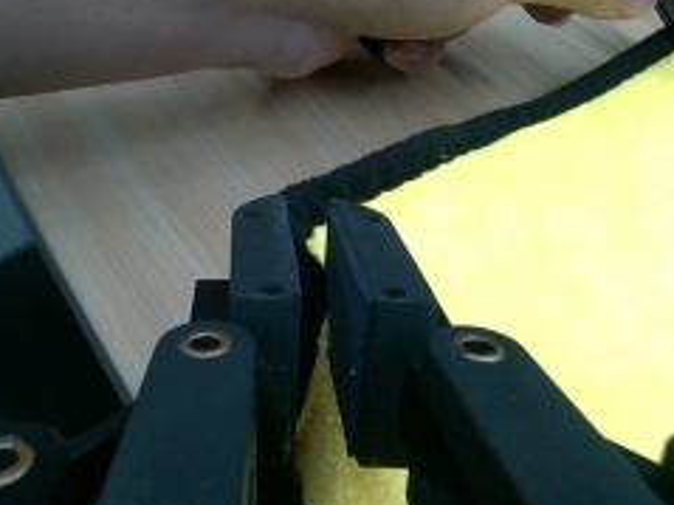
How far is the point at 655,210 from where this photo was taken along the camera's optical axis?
0.224m

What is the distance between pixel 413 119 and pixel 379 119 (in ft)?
0.044

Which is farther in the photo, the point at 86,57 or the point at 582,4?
the point at 582,4

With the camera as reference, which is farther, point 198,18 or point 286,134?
point 286,134

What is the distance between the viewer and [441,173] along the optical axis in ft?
0.689

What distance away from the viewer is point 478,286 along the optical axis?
18.8 centimetres

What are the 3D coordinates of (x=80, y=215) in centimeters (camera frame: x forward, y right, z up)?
(18.0, -7.9, 1.1)

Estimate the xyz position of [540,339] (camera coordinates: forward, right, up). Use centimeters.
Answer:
(18.2, 5.6, -2.4)

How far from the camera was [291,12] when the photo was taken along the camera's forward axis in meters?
0.176

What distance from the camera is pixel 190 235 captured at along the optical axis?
18.5 cm

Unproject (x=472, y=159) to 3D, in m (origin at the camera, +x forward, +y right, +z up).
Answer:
(0.217, 0.046, 0.032)

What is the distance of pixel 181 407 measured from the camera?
5.9 centimetres

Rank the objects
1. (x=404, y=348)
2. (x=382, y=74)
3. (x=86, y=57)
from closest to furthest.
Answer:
(x=404, y=348) < (x=86, y=57) < (x=382, y=74)

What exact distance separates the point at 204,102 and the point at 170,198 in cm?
4.8

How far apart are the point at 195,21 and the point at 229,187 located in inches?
2.25

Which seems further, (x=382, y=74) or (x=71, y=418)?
(x=382, y=74)

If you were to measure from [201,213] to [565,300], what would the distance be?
113 mm

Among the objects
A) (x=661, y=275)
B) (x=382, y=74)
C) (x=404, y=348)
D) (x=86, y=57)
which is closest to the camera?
(x=404, y=348)

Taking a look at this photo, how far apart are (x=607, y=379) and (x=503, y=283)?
37 millimetres

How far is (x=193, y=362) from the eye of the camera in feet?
0.219

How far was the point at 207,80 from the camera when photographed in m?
0.228

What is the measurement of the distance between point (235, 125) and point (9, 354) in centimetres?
11.8

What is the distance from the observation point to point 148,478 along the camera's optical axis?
0.165 ft
